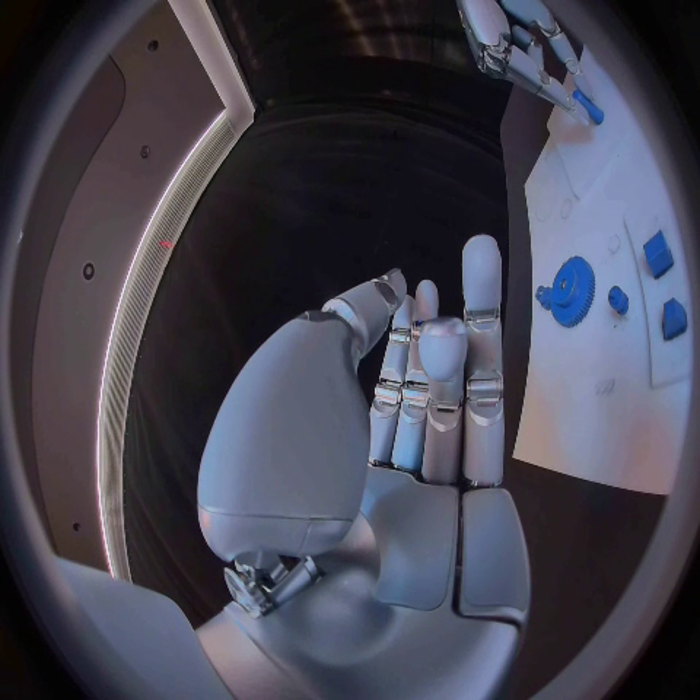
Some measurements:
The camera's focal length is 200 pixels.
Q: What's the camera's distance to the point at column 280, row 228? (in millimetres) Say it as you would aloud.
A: Seven hundred five millimetres
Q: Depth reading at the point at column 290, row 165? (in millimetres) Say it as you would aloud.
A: Seven hundred seventy-four millimetres
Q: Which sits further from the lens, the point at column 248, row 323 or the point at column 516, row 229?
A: The point at column 248, row 323
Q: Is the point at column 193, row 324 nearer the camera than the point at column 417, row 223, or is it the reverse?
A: The point at column 417, row 223
